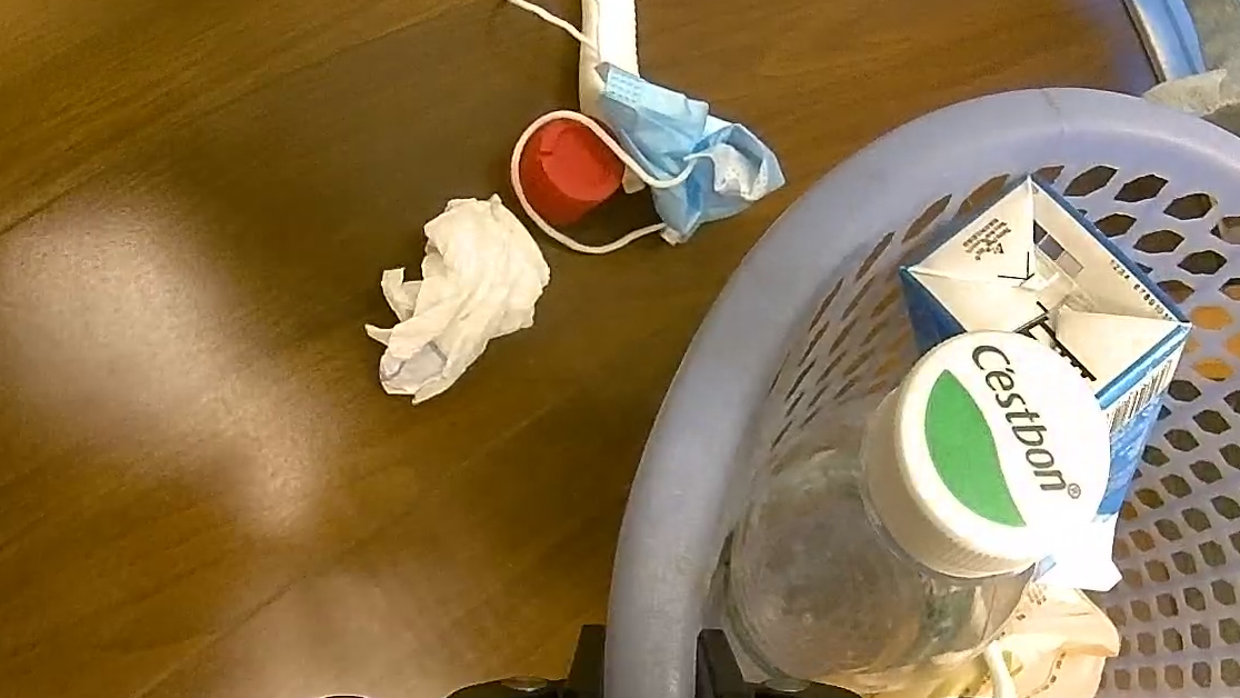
If the camera's far clipping plane were pulled steadily inward, which of the green-and-white cap at (988, 450) or the blue face mask would get clipped first?
Answer: the blue face mask
Using top-left origin pixel coordinates, which of the tissue or the blue face mask has the maximum vertical coordinate?
Answer: the tissue
Scanning this photo from top to bottom, which do you reach first, the green-and-white cap at (988, 450) or the red cap at (569, 170)?
Answer: the red cap
If the blue face mask is dragged toward the tissue, which side of the blue face mask leads, right or left?
Answer: left
Using the usual image convention with the origin at the top-left corner, which has a greater row index: the tissue or the green-and-white cap at (988, 450)?
Answer: the green-and-white cap
Suppose the image is cut in two down the middle and only the left piece is saved. Is the green-and-white cap at (988, 450) in the saved piece?
Answer: no
